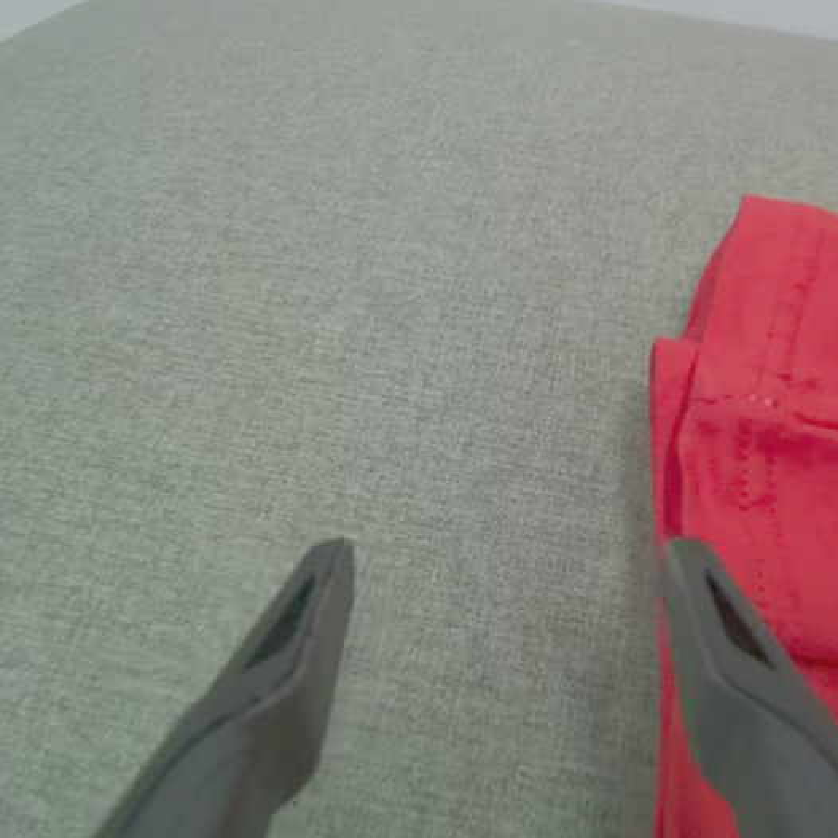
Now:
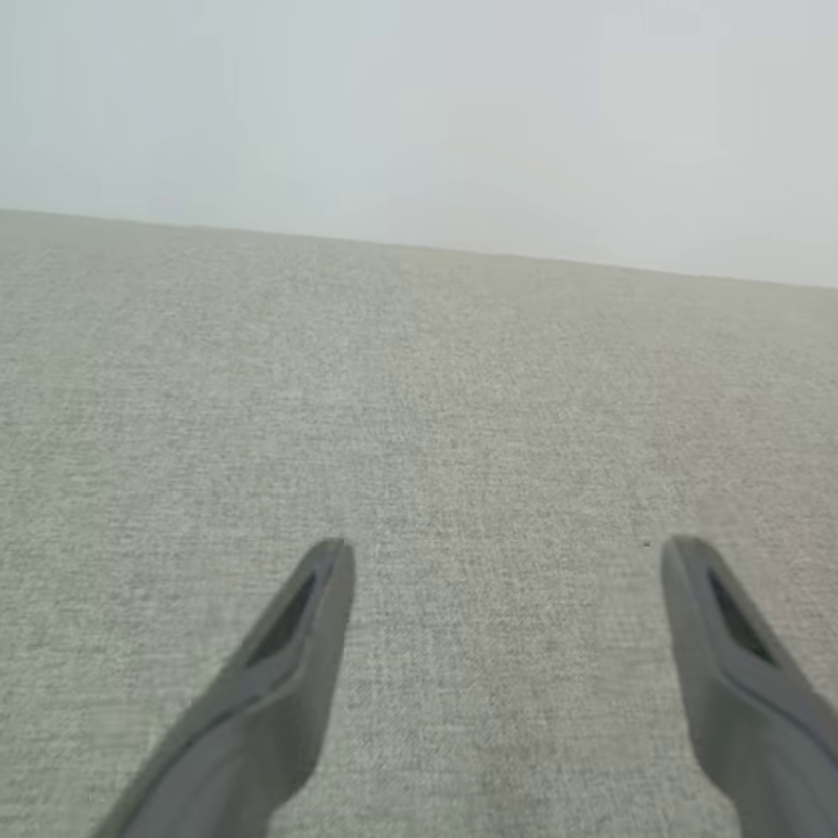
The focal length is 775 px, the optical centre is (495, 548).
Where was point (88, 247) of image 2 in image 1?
[680, 20]
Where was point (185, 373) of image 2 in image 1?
[828, 120]
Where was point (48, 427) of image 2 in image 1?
[731, 143]
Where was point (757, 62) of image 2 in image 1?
out of view
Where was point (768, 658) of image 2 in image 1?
on the gripper
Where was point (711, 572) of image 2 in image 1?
on the gripper
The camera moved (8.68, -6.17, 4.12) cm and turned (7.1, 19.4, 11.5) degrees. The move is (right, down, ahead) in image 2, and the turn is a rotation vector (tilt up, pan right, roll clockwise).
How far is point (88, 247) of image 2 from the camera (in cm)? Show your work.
Match in image 1: (680, 20)
Lens distortion: too large to triangulate
Depth by eye ~ 30.8 cm
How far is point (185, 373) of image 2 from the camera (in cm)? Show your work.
Match in image 1: (828, 120)
Lens distortion: too large to triangulate
Depth by eye ~ 23.5 cm
